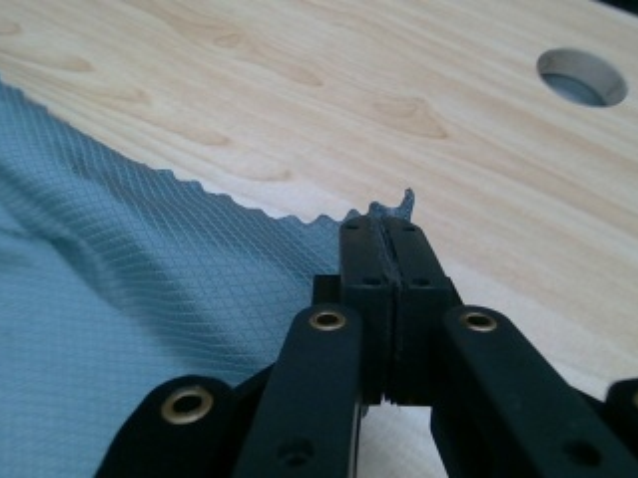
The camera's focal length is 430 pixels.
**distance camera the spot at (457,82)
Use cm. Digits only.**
22.3

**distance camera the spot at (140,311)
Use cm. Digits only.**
14.1

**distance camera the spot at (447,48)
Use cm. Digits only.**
23.8

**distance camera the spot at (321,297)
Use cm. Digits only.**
8.9

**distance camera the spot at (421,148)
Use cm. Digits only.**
19.7

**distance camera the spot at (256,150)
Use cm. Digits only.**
19.2

